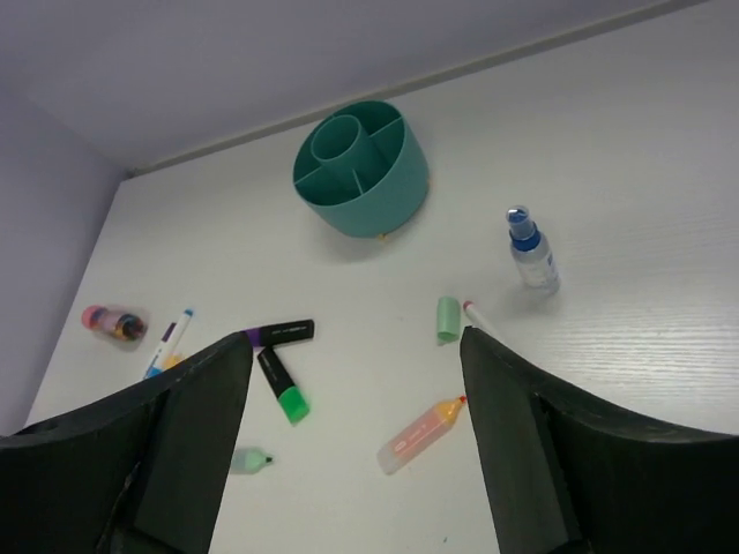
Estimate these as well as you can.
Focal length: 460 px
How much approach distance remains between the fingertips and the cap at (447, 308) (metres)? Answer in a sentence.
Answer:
The approach-axis offset between the TCP and the cap at (447, 308) is 0.192 m.
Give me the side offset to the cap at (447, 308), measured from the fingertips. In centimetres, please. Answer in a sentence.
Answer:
The left-right offset of the cap at (447, 308) with respect to the end effector is 8.2 cm to the right.
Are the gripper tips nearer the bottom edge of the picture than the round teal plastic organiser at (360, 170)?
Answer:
Yes.
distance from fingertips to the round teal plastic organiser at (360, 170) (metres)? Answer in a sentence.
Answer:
The straight-line distance between the gripper tips and the round teal plastic organiser at (360, 170) is 0.375 m.
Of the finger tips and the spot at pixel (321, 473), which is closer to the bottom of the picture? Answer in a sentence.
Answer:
The spot at pixel (321, 473) is nearer the bottom of the picture than the finger tips.
